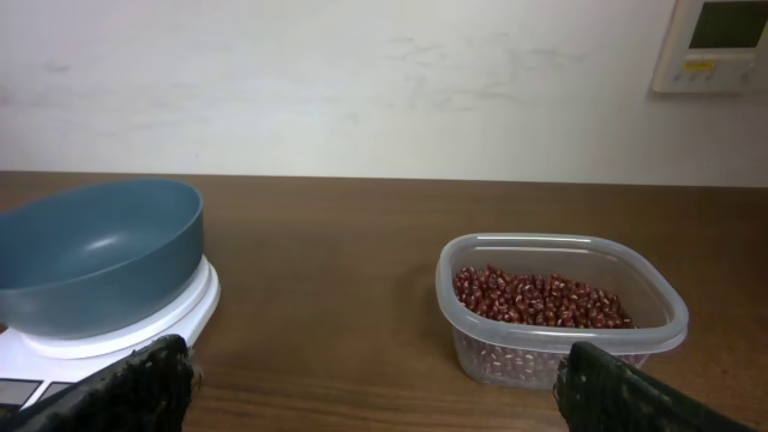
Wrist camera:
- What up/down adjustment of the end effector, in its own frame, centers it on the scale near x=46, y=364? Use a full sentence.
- In gripper coordinates, the vertical delta from the gripper's pointing axis to the scale near x=46, y=364 is 14.7 cm down.
